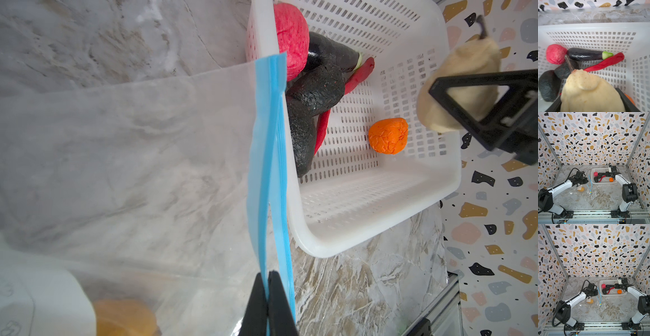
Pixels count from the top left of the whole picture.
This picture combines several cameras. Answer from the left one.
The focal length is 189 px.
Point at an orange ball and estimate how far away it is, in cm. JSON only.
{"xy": [386, 135], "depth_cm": 31.8}
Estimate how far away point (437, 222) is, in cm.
50.1
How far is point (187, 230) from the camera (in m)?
0.198
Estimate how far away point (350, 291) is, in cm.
32.0
